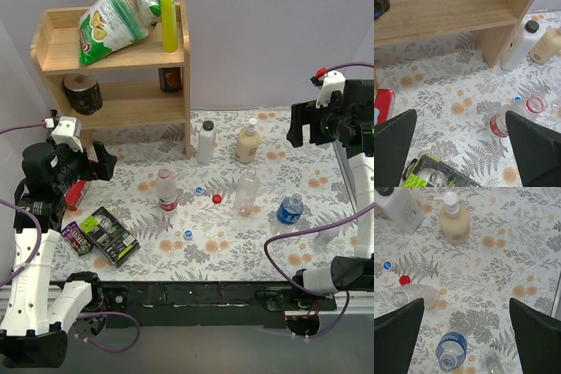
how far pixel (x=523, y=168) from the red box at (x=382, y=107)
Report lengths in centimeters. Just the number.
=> 37.7
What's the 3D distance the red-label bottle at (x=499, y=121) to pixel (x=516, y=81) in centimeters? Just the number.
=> 22.9
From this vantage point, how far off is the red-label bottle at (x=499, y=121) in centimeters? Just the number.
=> 37.8
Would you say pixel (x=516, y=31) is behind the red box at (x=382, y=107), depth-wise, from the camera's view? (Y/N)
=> Y
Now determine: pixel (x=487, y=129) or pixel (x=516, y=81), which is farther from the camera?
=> pixel (x=516, y=81)
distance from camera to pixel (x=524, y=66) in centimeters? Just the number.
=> 58.9
